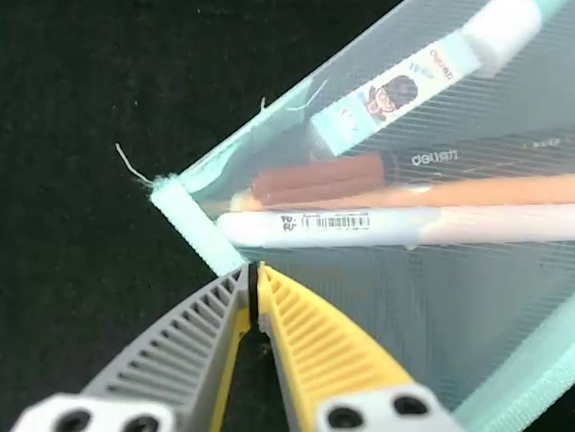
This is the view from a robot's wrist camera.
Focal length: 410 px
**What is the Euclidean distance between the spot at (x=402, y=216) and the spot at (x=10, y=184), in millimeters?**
128 millimeters

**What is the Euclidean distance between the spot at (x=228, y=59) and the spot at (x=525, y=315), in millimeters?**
131 millimeters

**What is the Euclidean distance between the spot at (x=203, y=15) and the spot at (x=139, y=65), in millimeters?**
28 millimeters

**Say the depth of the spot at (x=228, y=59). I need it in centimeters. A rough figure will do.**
14 centimeters

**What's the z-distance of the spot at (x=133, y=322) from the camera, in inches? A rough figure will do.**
5 inches

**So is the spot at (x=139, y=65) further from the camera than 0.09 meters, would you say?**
Yes

